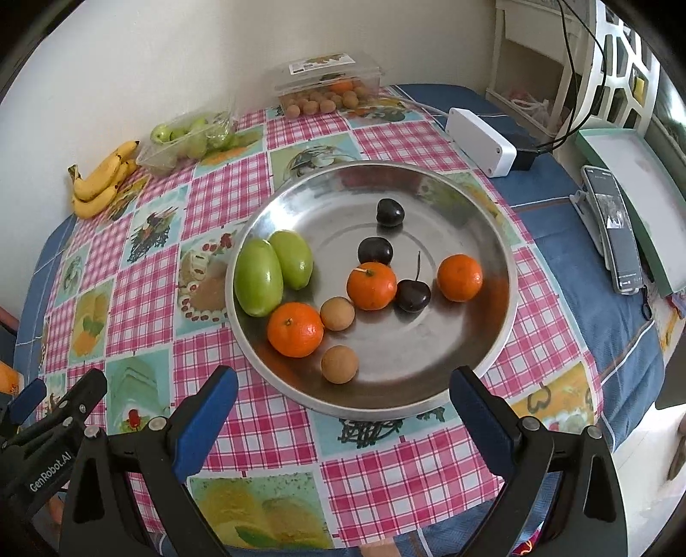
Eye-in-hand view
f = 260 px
farther one between the metal plate at pixel x=429, y=189 and the table at pixel x=266, y=433: metal plate
farther one between point x=387, y=492 and the white box at pixel x=480, y=142: white box at pixel x=480, y=142
farther one between point x=176, y=157 and point x=397, y=267: point x=176, y=157
farther one between point x=295, y=282 and point x=277, y=88: point x=277, y=88
